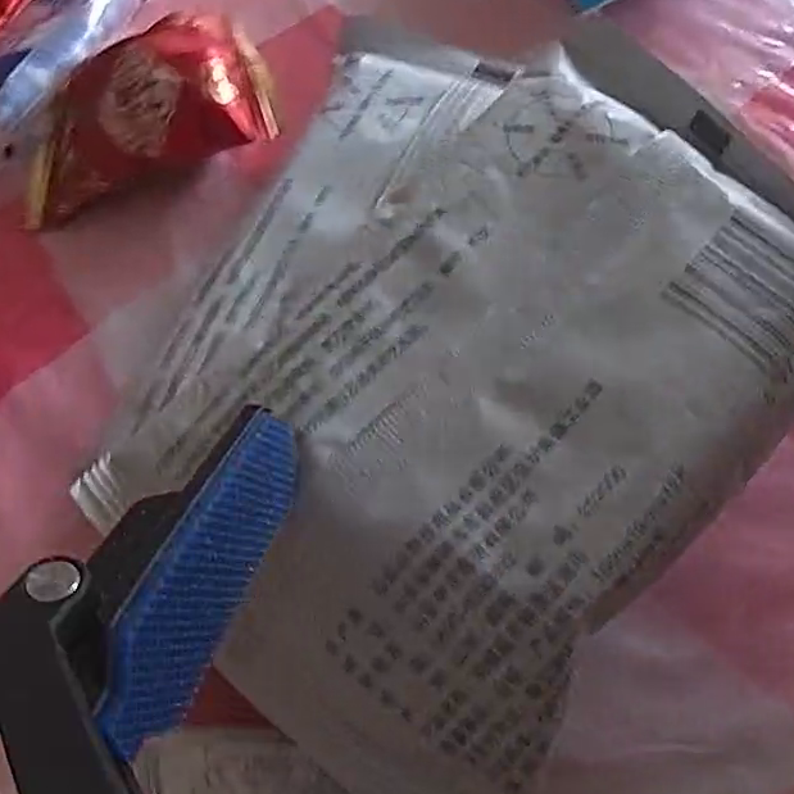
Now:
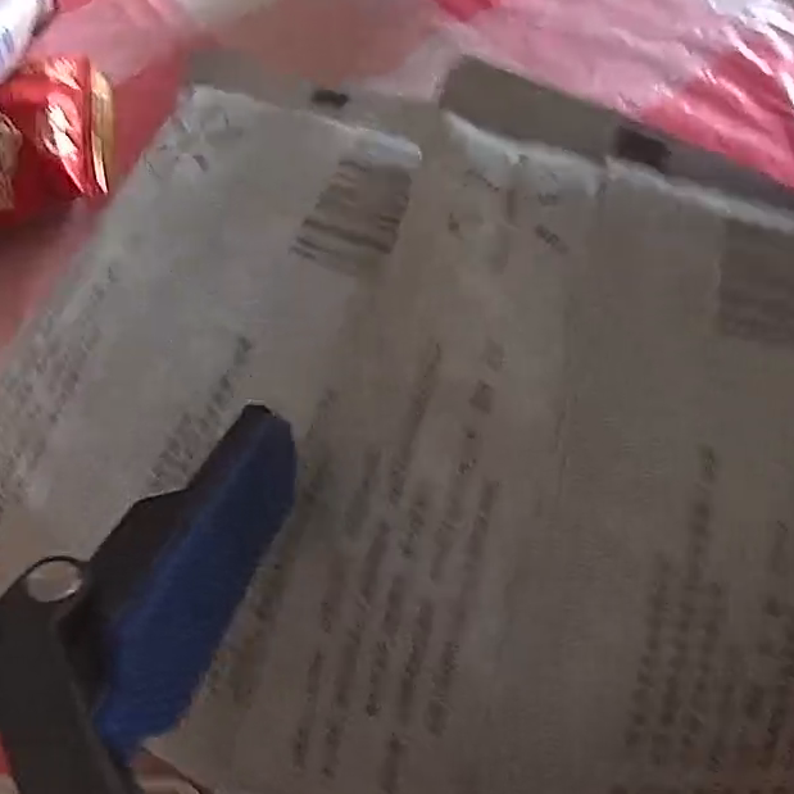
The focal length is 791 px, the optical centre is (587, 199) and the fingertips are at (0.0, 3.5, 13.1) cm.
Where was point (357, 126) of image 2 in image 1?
[535, 89]
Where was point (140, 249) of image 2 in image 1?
[330, 199]
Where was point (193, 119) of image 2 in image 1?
[364, 81]
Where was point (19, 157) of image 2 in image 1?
[178, 104]
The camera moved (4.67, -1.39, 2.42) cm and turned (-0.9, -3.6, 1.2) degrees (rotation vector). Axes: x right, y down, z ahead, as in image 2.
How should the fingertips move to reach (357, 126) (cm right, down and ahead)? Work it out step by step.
Match in image 1: (535, 89)
Lens distortion: small
With the camera's turn undone = (535, 89) rotated by (0.9, 3.6, -1.2) degrees = (582, 77)
Shift in x = 582 − 357 = 225 px
Pixels from centre = 582 − 587 = -5 px
Depth = (focal length × move right − pixels from centre × move ahead) / shift = (791 × 4.67 − (-5) × 2.42) / 225 = (3693.97 − (-12.1)) / 225 = 3706.07 / 225 = 16.5 cm
Right of the camera ≈ -4.9 cm
Down from the camera ≈ -1.6 cm
Offset = (right, down, depth) − fingertips = (-4.9, -1.6, 16.5) − (0.0, 3.5, 13.1) = (-4.9, -5.1, 3.4) cm
If I closed now, would that point be between the fingertips? no
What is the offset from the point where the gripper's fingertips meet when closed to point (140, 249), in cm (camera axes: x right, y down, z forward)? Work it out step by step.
Match in image 1: (330, 199)
Lens distortion: too large to triangulate
Estimated depth ≈ 14.0 cm
Right of the camera ≈ -9.0 cm
Down from the camera ≈ 1.0 cm
Offset = (right, down, depth) − fingertips = (-9.0, 1.0, 14.0) − (0.0, 3.5, 13.1) = (-9.0, -2.5, 0.9) cm
If I closed now, would that point be between the fingertips? no
